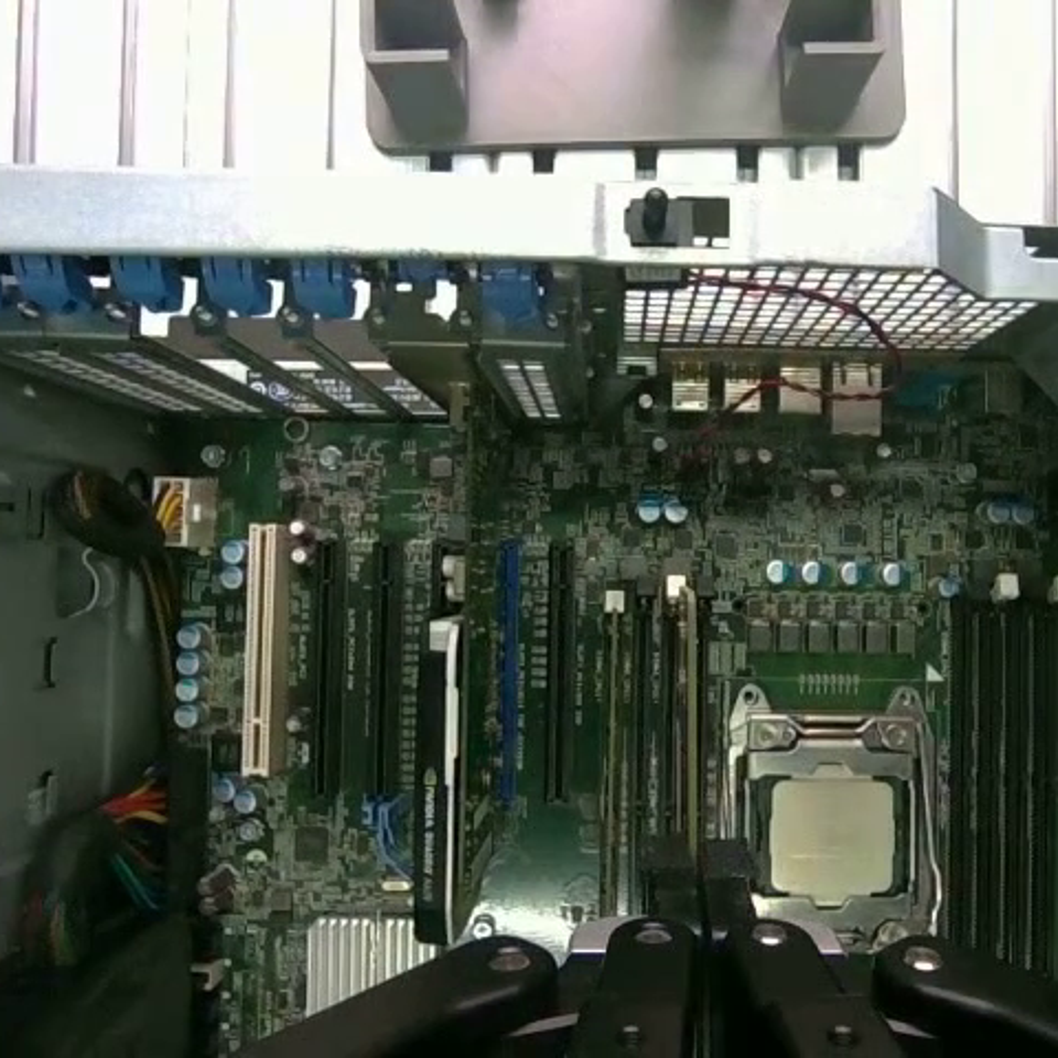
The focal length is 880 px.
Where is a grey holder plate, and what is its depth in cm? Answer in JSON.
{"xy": [468, 76], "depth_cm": 33.2}
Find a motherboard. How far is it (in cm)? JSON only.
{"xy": [492, 660], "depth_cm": 27.4}
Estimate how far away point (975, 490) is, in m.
0.317
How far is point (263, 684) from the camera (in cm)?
29.2
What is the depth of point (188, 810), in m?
0.290
